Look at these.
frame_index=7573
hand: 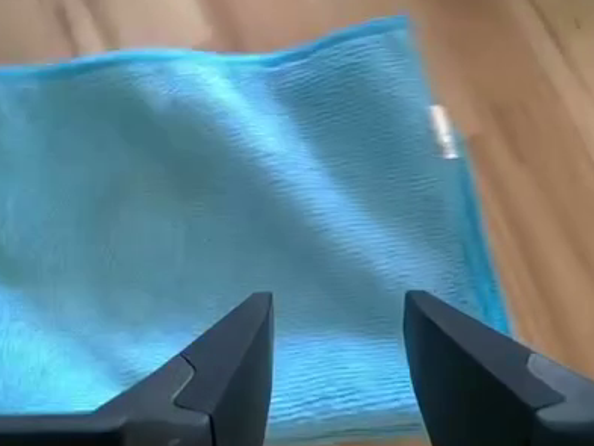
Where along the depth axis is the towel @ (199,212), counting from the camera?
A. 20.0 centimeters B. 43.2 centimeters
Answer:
A
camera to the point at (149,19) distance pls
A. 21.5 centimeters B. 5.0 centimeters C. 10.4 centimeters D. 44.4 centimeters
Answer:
A
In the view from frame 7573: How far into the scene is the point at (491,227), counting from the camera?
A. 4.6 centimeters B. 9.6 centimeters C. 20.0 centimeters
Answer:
C
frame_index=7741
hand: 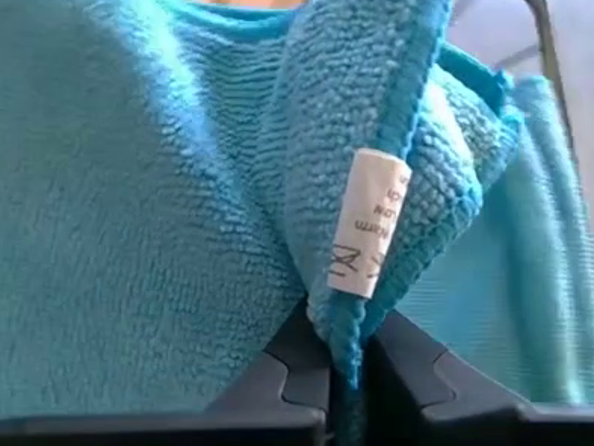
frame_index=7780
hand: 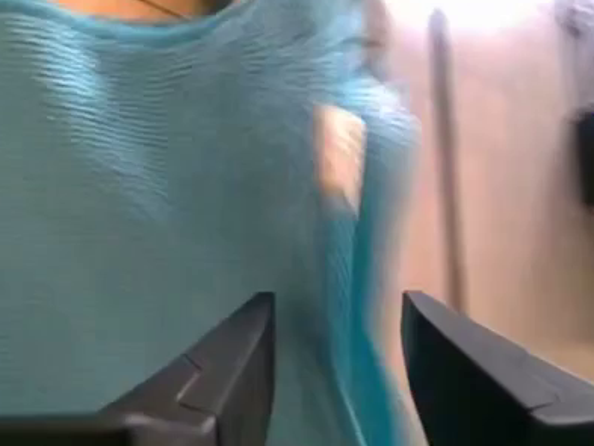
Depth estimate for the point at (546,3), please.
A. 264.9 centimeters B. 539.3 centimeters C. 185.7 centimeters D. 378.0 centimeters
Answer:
A
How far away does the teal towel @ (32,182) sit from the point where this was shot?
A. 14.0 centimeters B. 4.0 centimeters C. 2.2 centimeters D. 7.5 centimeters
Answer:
A
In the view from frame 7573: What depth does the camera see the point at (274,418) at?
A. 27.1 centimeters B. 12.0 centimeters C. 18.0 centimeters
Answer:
C
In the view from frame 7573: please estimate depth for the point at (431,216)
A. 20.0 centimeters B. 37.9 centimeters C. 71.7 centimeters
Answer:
A
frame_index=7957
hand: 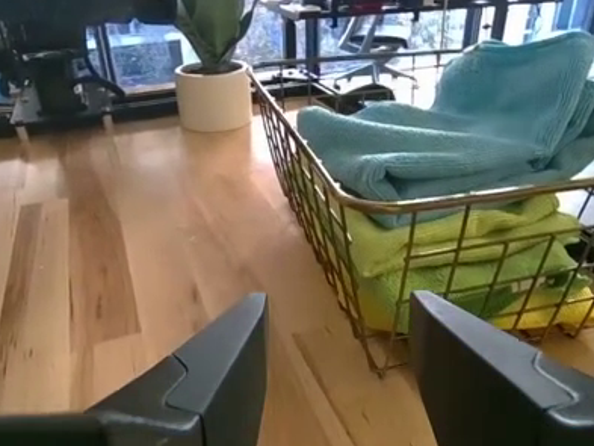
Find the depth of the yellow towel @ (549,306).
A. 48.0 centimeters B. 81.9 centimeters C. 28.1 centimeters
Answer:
C
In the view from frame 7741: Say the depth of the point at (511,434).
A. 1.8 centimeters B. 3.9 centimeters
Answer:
B
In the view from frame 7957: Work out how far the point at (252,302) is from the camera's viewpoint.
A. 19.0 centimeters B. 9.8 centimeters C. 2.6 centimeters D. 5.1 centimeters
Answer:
B
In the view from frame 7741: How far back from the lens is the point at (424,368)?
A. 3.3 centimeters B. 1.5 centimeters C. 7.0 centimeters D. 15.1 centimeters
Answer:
C
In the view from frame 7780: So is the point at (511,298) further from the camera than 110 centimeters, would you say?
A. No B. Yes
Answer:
B
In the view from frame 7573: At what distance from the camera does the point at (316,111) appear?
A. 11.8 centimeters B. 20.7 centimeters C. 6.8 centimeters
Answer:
B
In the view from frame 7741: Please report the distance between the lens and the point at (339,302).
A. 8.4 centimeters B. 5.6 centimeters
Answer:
A
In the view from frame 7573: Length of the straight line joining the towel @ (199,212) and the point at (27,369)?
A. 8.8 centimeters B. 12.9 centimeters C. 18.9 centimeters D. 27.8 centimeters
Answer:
A
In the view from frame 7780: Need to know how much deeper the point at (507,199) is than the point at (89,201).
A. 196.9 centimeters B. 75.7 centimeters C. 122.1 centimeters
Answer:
A
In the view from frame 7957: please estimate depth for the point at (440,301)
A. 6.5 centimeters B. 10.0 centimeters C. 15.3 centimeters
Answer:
B
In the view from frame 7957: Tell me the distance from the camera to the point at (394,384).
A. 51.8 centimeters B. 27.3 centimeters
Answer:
B
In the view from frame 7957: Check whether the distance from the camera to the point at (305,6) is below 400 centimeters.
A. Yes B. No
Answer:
A
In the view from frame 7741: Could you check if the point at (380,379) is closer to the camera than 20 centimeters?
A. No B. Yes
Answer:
B
